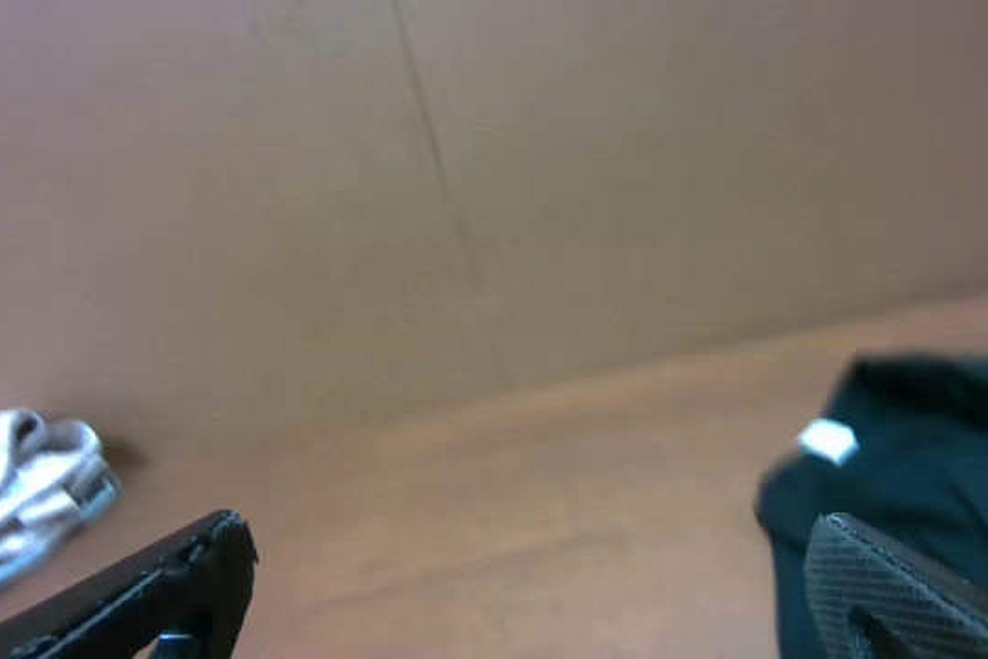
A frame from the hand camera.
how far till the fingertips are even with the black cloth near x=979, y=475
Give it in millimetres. 172 mm.
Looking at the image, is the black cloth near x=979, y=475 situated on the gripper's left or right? Right.
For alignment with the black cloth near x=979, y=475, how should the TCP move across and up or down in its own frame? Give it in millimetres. Right by 230 mm, then down by 123 mm.
